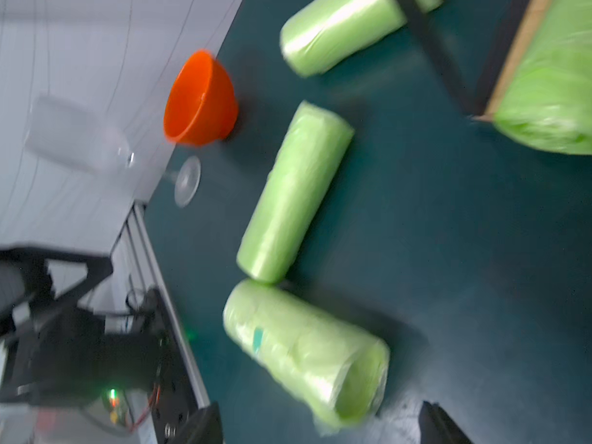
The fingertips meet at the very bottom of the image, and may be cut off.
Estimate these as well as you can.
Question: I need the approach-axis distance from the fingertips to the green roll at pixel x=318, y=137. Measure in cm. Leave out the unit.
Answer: 19.8

